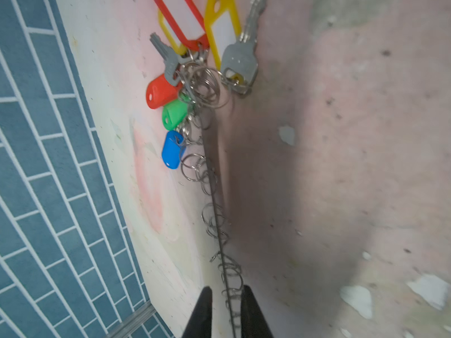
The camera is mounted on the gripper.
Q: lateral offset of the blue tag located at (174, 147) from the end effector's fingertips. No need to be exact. left by 0.04 meters
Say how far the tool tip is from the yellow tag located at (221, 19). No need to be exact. 0.14 meters
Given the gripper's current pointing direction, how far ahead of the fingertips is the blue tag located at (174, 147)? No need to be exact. 0.11 meters
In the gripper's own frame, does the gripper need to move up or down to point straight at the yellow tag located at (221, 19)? up
